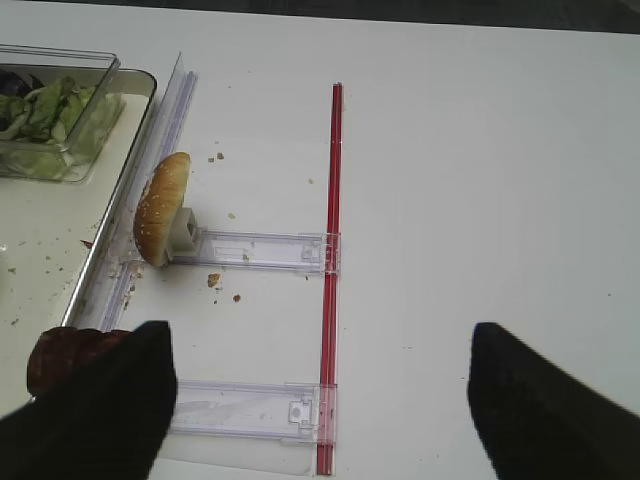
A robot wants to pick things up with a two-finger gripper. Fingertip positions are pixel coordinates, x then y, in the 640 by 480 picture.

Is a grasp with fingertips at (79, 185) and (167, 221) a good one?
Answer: No

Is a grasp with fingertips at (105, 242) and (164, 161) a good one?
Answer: No

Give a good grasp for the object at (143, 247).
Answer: [[134, 202], [201, 219]]

